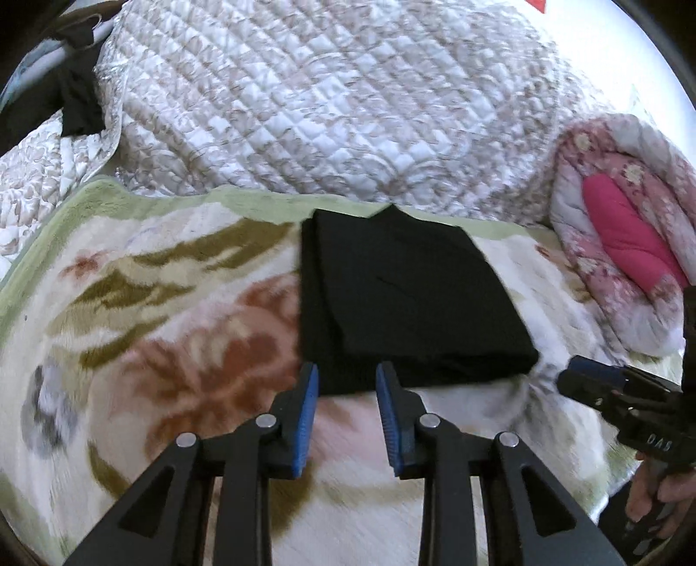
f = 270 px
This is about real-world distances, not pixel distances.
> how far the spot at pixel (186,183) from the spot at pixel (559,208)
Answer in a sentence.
The spot at pixel (559,208) lies at a distance from the spot at pixel (186,183) of about 28.5 inches.
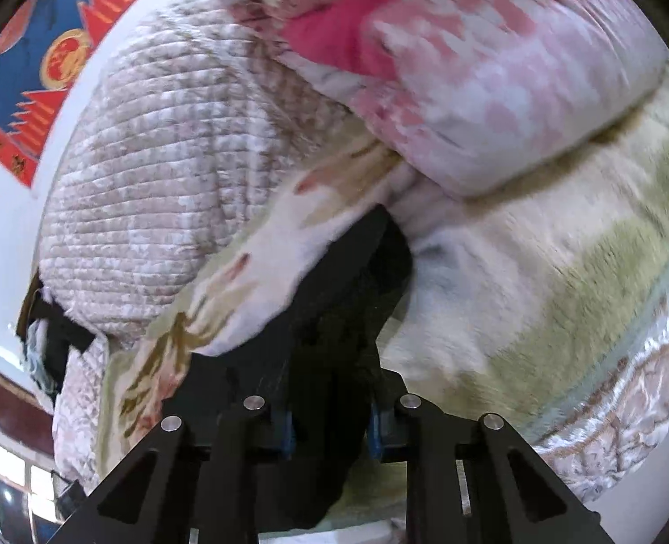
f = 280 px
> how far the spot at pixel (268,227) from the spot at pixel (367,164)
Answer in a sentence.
The spot at pixel (367,164) lies at a distance from the spot at pixel (268,227) of about 7.3 inches.
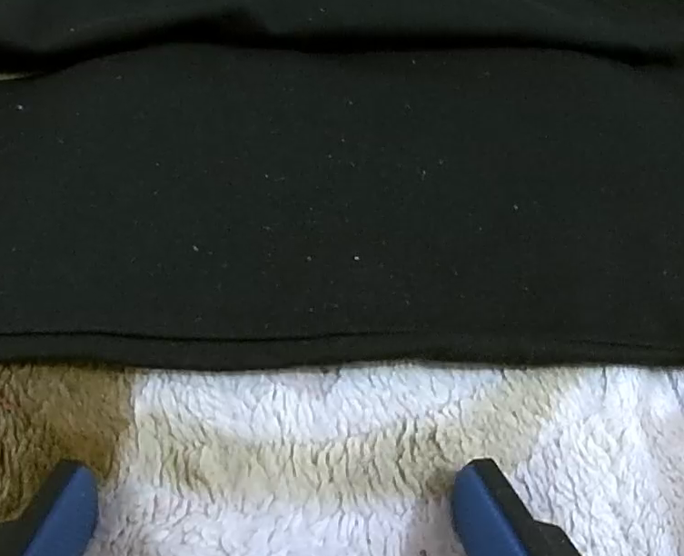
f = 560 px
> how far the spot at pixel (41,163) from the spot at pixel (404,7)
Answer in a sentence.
The spot at pixel (404,7) lies at a distance from the spot at pixel (41,163) of about 6.9 inches.
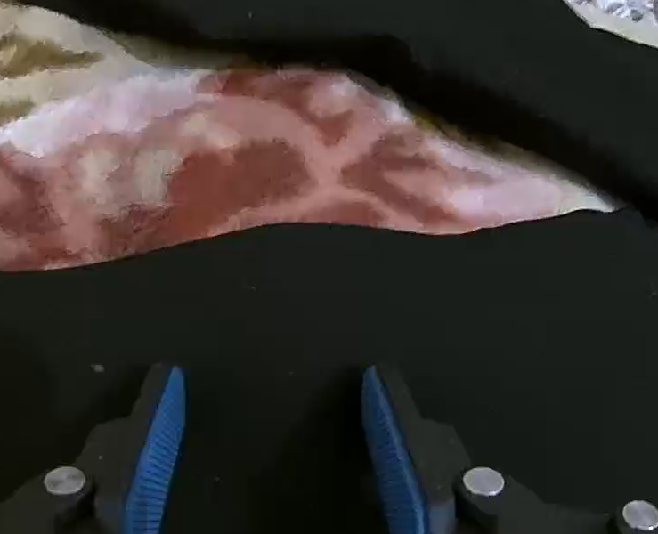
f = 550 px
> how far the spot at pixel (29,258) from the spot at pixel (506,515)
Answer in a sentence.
The spot at pixel (506,515) lies at a distance from the spot at pixel (29,258) of about 5.9 inches.
